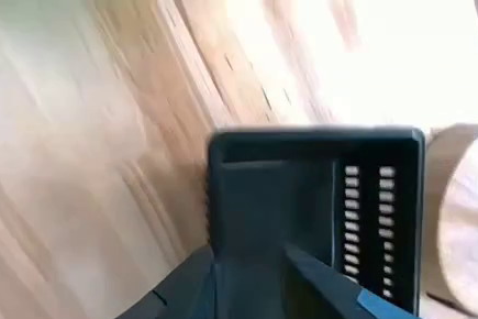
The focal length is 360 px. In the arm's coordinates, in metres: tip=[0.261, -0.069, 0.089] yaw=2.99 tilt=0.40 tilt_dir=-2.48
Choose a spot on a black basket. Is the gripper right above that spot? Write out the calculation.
Black basket: at (315, 188)
Where the gripper would land: (183, 218)
Offset right in the image ≈ 0.085 m
Offset up in the image ≈ 0.017 m
Image right, in the arm's axes = (cos(yaw), sin(yaw)) = (cos(2.99), sin(2.99)) = (-0.989, 0.151)
Image up, in the arm's axes = (-sin(yaw), cos(yaw)) = (-0.151, -0.989)
Move = offset right × image right + offset up × image up = 0.085 × (-0.989, 0.151) + 0.017 × (-0.151, -0.989) = (-0.087, -0.004) m
Target = tip + move = (0.261, -0.069) + (-0.087, -0.004) = (0.174, -0.073) m
Length of the move = √((-0.087)² + (-0.004)²) = 0.087 m
Lined up (within 0.02 m)? 0.087 ≥ 0.02, so no
